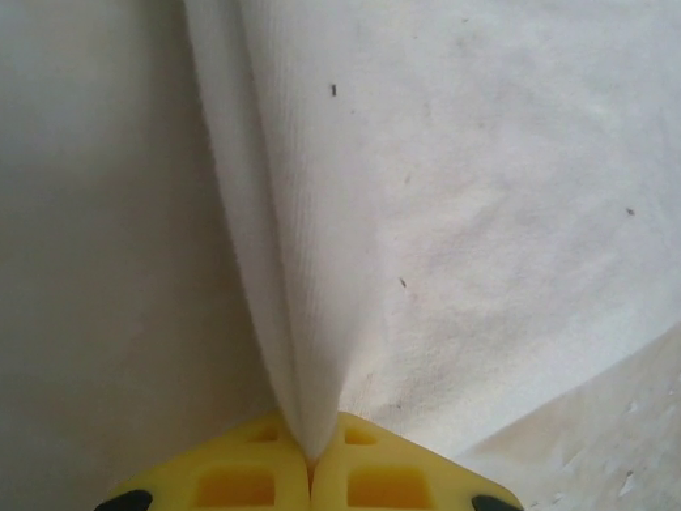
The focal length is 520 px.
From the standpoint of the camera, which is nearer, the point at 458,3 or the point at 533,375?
the point at 458,3

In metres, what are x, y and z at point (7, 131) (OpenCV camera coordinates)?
(-0.045, -0.017, 0.067)

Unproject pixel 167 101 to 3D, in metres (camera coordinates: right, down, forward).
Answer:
(-0.027, -0.024, 0.079)

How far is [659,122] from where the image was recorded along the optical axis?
0.596 feet

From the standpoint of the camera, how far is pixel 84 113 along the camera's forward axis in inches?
2.83

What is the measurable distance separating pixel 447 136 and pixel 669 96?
110mm

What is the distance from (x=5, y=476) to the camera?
0.247 feet

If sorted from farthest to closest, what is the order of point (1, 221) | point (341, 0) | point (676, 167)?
point (676, 167) → point (341, 0) → point (1, 221)

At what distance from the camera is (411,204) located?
0.388 feet

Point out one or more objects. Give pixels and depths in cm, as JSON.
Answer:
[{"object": "cloth", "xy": [328, 262], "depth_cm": 9.9}]

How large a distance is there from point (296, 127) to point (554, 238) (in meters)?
0.099

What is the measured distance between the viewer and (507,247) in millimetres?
144

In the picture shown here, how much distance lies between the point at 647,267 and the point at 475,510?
17.0 centimetres

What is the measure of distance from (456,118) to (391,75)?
2.3 centimetres

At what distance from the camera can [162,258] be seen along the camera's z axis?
8.4 centimetres

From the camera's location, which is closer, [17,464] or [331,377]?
[17,464]

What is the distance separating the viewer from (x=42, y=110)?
69 millimetres

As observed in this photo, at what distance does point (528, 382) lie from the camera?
0.530 ft
